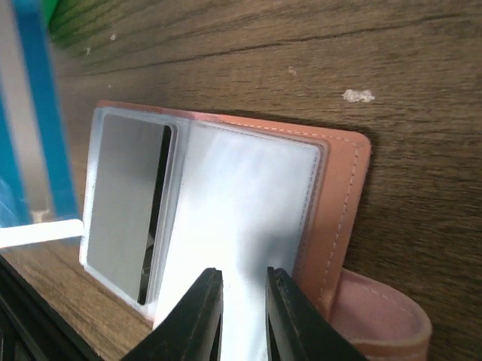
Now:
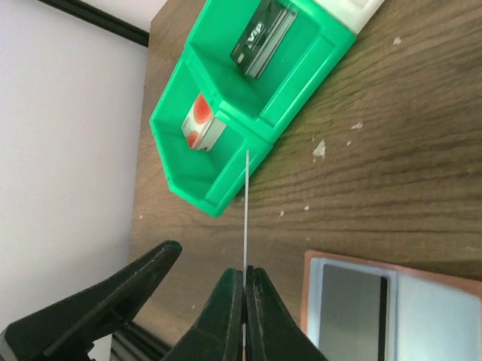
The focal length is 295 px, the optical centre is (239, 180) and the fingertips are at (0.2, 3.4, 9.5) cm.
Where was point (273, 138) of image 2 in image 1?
out of view
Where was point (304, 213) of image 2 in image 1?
[110, 47]
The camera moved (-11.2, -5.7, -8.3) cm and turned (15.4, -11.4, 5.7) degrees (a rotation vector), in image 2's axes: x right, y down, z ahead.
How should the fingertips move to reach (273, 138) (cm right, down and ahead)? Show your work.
Match in image 1: out of view, so can't triangulate
Depth ≈ 29.6 cm
Right of the camera = (x − centre x) × depth ÷ focal length = (273 − 239) × 29.6 ÷ 295 = 3.4 cm
Down from the camera = (y − centre y) × depth ÷ focal length = (138 − 180) × 29.6 ÷ 295 = -4.2 cm
From the fingertips = (right, down, depth) − fingertips = (3.4, -4.2, 29.6) − (0.2, 3.4, 9.5) = (3.2, -7.6, 20.1) cm
Is that point where the fingertips would close? no
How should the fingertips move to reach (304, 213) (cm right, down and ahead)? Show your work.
Match in image 1: (110, 47)
Lens distortion: small
Without the rotation = (110, 47) rotated by (-15.4, 11.4, -5.7) degrees = (175, 148)
Parallax in x = 175 − 304 = -129 px
Pixels from centre = 175 − 239 = -64 px
Depth = (focal length × move right − pixels from centre × move ahead) ÷ parallax = (295 × (-11.2) − (-64) × (-8.3)) ÷ (-129) = (-3304 − 531.2) ÷ (-129) = -3835.2 ÷ (-129) = 29.7 cm
Right of the camera = (x − centre x) × depth ÷ focal length = (304 − 239) × 29.7 ÷ 295 = 6.5 cm
Down from the camera = (y − centre y) × depth ÷ focal length = (213 − 180) × 29.7 ÷ 295 = 3.3 cm
From the fingertips = (right, down, depth) − fingertips = (6.5, 3.3, 29.7) − (0.2, 3.4, 9.5) = (6.3, -0.1, 20.2) cm
Is that point where the fingertips would close? no
